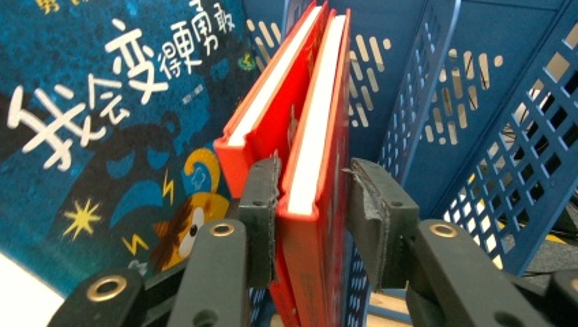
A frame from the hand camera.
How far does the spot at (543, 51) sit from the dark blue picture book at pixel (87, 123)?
10.9 in

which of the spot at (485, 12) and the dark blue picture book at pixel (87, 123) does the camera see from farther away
the spot at (485, 12)

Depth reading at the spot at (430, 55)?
6.7 in

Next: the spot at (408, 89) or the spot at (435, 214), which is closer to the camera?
the spot at (408, 89)

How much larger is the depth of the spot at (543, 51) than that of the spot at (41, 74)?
3.4 in

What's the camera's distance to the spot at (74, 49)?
4.8 in

